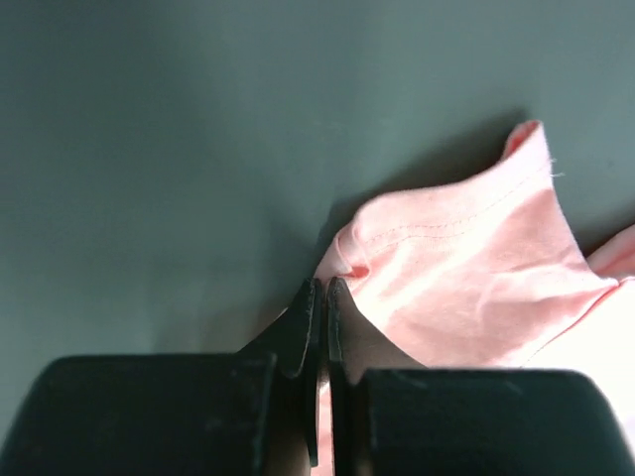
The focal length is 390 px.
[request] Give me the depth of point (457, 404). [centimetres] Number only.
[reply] 3
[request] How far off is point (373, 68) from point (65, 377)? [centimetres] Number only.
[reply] 11
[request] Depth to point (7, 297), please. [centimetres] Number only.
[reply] 12
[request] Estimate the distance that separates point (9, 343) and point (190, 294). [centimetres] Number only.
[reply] 6
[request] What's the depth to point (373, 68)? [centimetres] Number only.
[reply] 11
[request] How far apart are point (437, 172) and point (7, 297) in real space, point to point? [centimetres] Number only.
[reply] 15
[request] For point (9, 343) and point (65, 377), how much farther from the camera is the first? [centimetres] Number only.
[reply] 10
